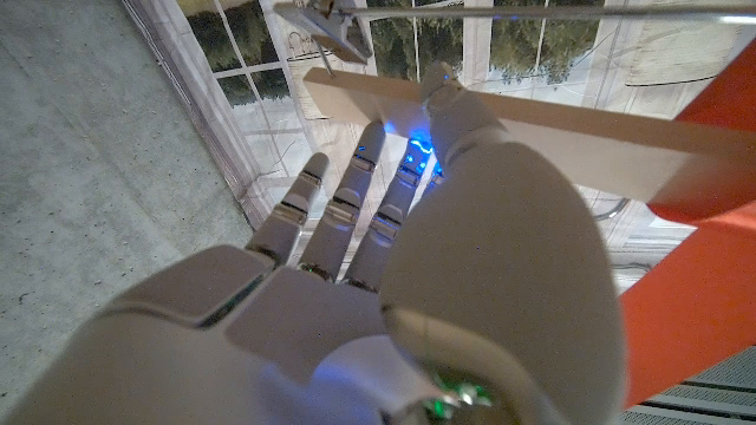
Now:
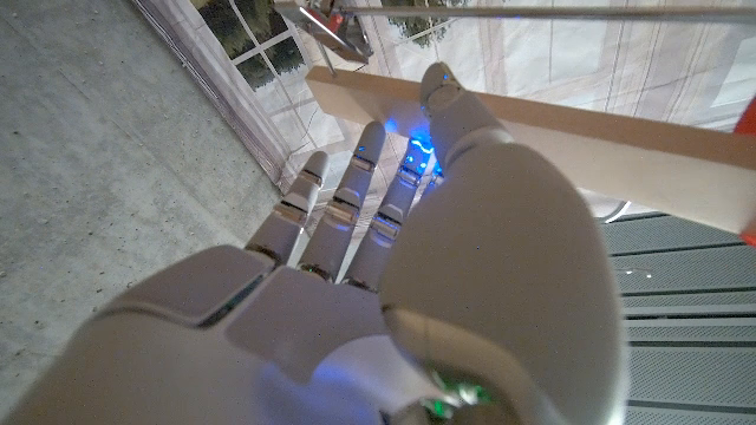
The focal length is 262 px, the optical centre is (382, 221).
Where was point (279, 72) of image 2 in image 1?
[262, 97]
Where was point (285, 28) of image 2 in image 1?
[275, 59]
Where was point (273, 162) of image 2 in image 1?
[239, 179]
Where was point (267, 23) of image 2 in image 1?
[258, 49]
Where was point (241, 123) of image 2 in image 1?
[212, 134]
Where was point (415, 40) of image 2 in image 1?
hidden
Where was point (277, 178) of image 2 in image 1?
[240, 195]
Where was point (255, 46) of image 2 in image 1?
[242, 67]
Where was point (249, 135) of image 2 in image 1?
[219, 147]
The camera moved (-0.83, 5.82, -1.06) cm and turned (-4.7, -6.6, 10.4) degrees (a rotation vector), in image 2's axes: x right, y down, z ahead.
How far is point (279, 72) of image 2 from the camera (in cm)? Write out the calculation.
Match in image 1: (262, 97)
Lens distortion: small, but non-square pixels can throw off triangulation
Estimated depth: about 59.0 cm
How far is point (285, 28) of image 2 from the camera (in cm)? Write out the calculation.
Match in image 1: (275, 59)
Lens distortion: small, but non-square pixels can throw off triangulation
Estimated depth: about 52.4 cm
